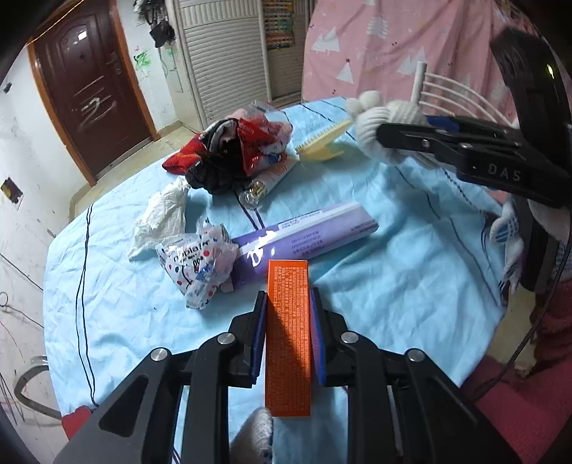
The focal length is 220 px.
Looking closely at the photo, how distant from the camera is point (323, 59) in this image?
3.594 feet

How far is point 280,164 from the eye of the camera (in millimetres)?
209

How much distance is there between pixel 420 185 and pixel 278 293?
7.75 inches

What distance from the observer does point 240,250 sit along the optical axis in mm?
158

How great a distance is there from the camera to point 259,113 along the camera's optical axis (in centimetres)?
16.9

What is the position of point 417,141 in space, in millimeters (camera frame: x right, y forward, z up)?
(84, 112, 66)

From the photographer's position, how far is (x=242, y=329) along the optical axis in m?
0.09

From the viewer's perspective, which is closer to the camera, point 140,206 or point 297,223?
point 297,223

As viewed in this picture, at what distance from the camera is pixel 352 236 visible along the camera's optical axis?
0.15 metres

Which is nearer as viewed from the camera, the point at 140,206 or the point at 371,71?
the point at 140,206

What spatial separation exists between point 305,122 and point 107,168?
236.9 centimetres

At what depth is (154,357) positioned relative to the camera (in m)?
0.06

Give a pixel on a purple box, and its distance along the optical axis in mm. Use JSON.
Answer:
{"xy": [303, 239], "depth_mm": 149}

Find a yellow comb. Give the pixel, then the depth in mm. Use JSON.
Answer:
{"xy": [321, 143], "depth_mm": 207}

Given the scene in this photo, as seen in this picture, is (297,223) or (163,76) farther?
(163,76)

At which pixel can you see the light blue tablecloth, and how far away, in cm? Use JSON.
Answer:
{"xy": [393, 278], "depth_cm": 14.8}

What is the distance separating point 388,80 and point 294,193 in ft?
4.42

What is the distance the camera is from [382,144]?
0.14m

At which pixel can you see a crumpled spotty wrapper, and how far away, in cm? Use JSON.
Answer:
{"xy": [196, 263], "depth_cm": 13.1}

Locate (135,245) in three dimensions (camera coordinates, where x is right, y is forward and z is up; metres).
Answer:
(-0.139, 0.166, -0.002)

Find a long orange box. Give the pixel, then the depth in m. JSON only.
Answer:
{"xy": [288, 336], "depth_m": 0.106}

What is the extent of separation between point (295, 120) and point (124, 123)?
2220 millimetres

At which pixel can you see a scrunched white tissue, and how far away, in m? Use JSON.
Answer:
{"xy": [161, 217], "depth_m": 0.163}
